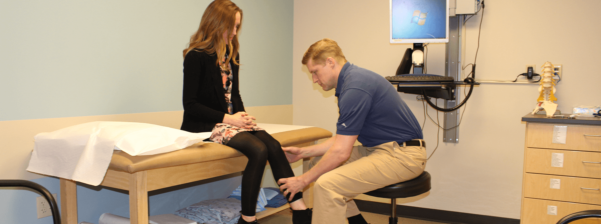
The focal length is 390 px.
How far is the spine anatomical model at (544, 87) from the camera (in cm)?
243.9
